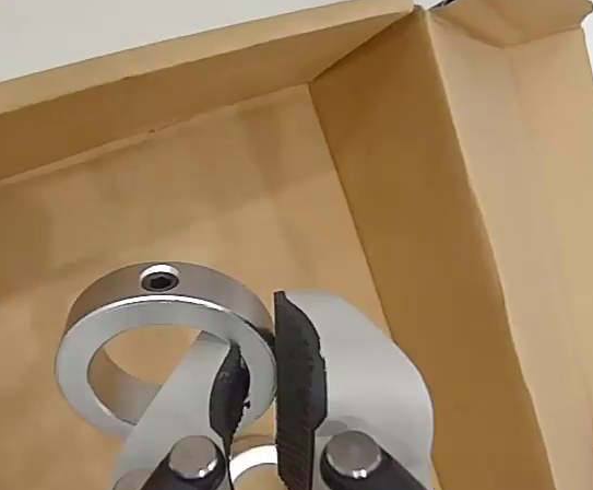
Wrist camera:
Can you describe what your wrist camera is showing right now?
I'm looking down into an open brown cardboard box with a plain interior. My gripper's two grey fingers with black pads reach in from the bottom, and one of them passes through a silver metal ring with a screw set in its rim. Part of another shiny, curved metal object is visible between the fingers at the bottom edge.
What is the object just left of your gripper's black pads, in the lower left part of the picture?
A silver metal ring with a screw in its rim.
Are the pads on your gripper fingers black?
Yes, they're black.
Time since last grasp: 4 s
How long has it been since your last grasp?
4 seconds
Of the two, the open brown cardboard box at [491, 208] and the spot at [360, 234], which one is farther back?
spot at [360, 234]
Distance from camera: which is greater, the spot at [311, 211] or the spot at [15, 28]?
spot at [311, 211]
